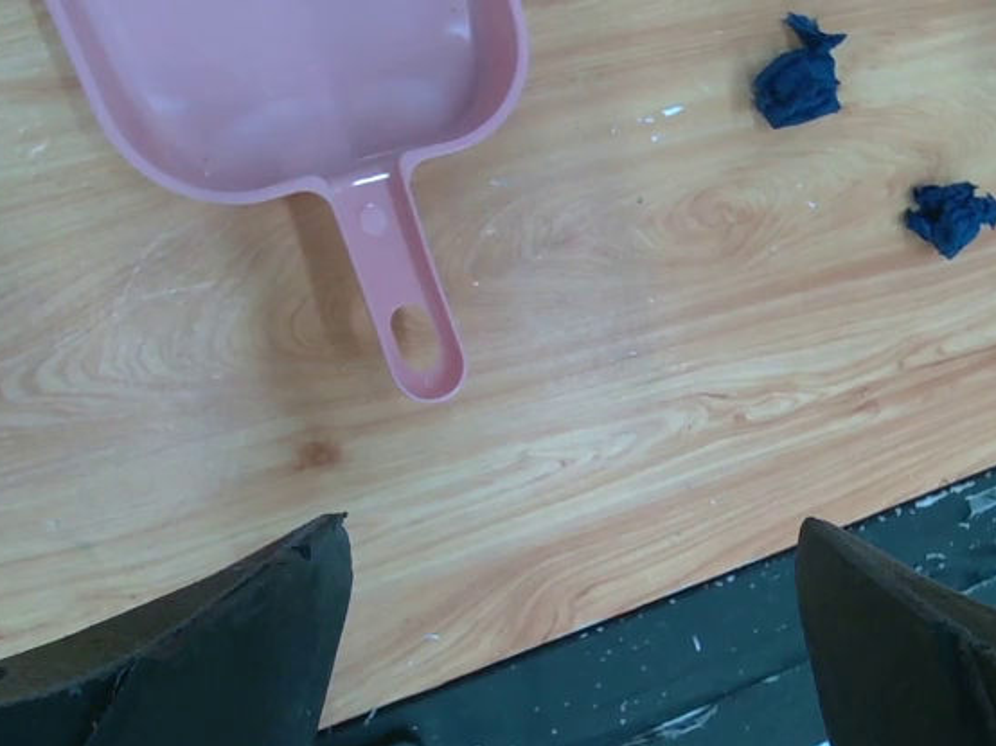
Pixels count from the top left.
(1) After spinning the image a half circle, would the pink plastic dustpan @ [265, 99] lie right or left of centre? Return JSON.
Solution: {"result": "right"}
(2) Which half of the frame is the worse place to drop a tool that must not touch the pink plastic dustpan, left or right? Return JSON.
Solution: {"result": "left"}
